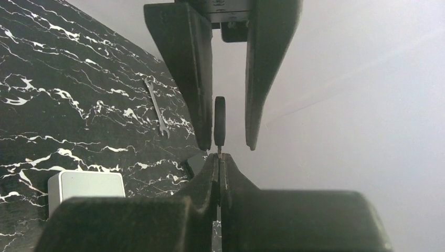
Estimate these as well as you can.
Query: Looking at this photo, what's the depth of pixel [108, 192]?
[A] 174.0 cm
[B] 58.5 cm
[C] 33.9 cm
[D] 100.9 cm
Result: [C] 33.9 cm
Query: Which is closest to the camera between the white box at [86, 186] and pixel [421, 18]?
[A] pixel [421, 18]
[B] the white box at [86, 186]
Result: [B] the white box at [86, 186]
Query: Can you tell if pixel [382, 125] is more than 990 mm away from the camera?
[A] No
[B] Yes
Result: [A] No
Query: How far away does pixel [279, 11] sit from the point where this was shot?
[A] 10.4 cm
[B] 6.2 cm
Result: [A] 10.4 cm
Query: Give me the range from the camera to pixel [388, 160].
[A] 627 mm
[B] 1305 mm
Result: [A] 627 mm
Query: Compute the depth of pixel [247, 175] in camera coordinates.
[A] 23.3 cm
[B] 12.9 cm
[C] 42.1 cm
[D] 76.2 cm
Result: [D] 76.2 cm
